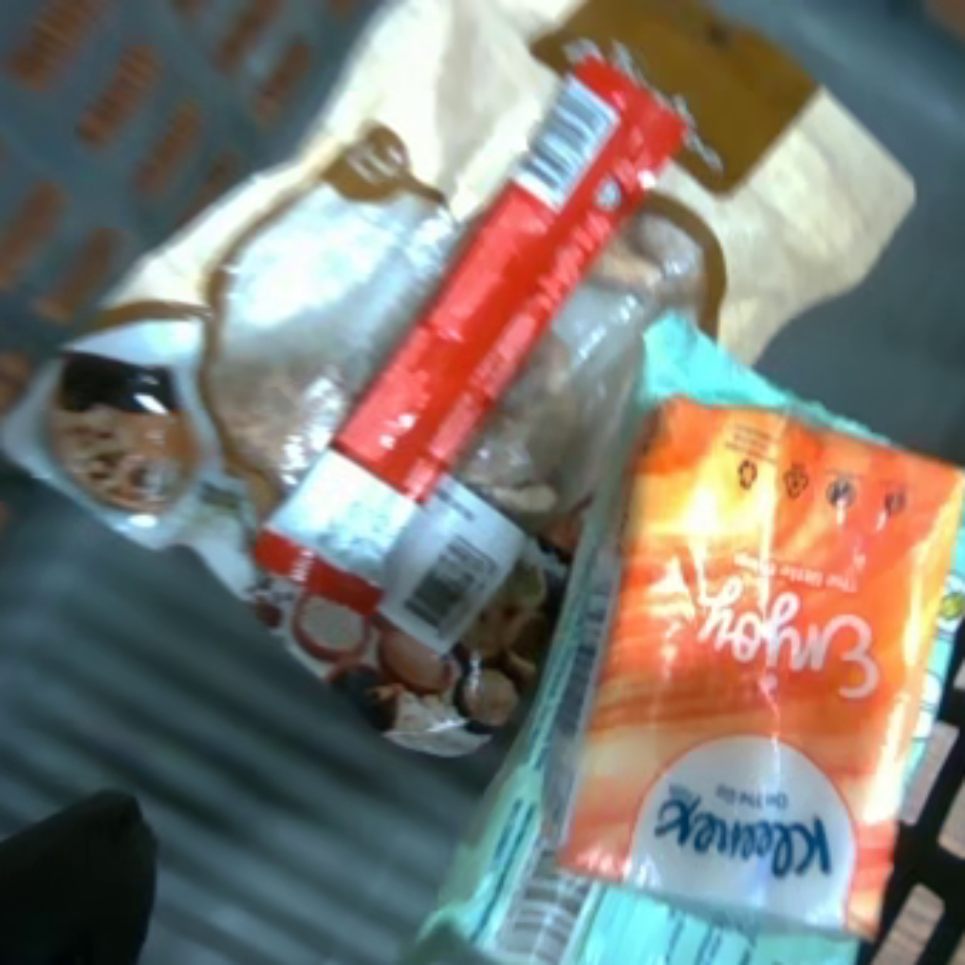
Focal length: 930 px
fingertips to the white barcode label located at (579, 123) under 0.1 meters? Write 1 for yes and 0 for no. 0
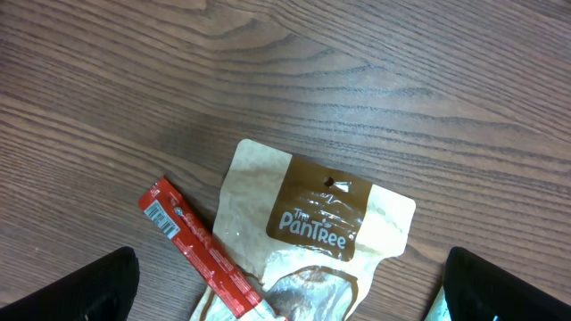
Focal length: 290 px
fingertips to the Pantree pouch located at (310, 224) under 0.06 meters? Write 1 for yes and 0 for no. 0
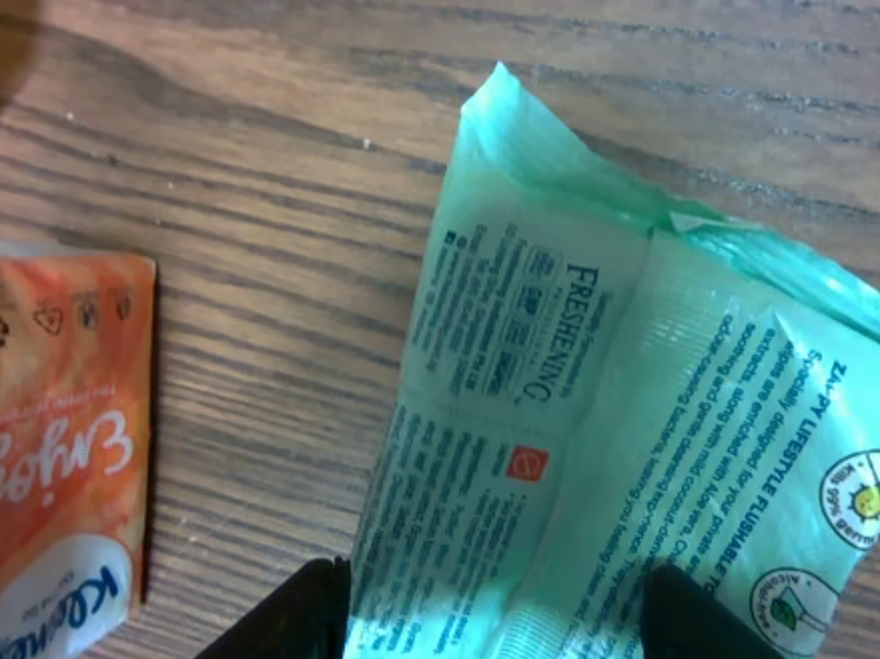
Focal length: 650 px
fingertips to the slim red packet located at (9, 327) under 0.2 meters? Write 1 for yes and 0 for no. 1
